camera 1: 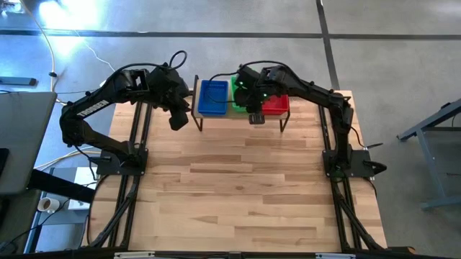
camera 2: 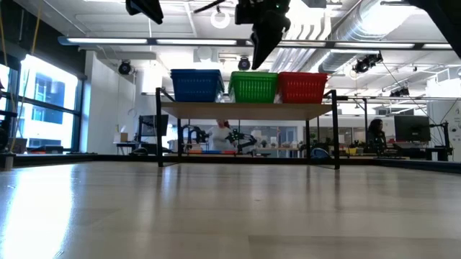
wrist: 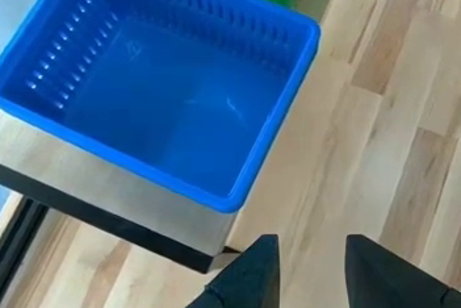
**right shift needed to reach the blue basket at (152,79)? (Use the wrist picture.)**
No

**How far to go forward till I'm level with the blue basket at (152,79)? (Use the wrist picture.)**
20 cm

